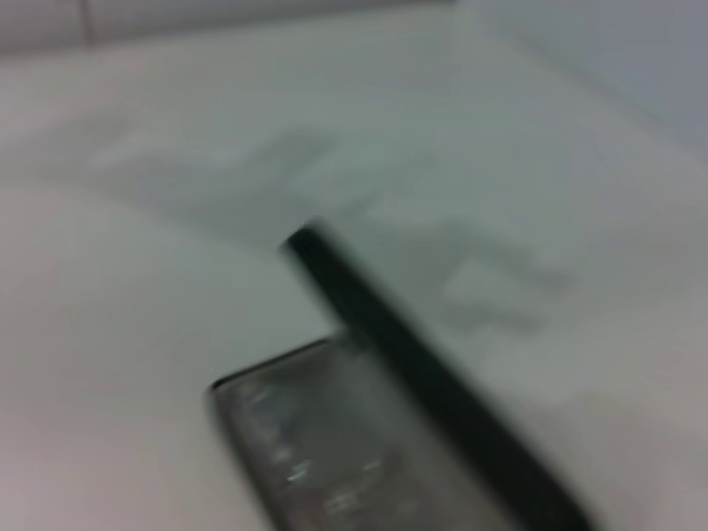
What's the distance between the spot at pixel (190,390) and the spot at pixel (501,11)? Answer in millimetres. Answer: 468 mm
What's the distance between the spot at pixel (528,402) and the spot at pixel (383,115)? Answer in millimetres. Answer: 264 mm
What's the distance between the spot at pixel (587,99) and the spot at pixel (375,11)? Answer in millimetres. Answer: 237 mm
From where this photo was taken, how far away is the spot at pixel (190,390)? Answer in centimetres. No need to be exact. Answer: 32 cm
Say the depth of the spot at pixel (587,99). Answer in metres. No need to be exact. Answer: 0.54 m
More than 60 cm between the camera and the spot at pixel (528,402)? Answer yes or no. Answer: no
